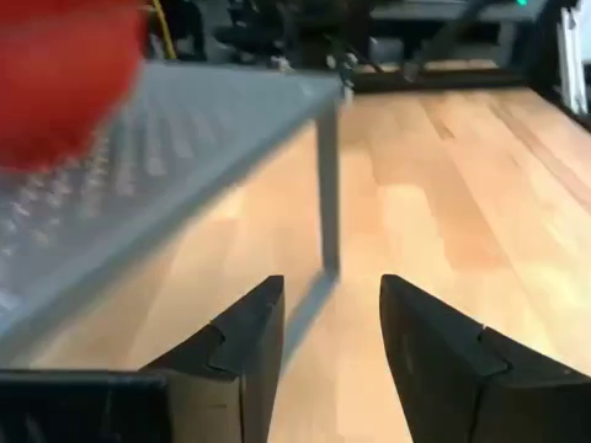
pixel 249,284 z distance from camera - 33.1 cm
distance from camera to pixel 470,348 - 6.7 cm
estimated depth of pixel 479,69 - 71.9 cm
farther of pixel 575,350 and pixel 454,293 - pixel 454,293
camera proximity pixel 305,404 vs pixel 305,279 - pixel 305,404
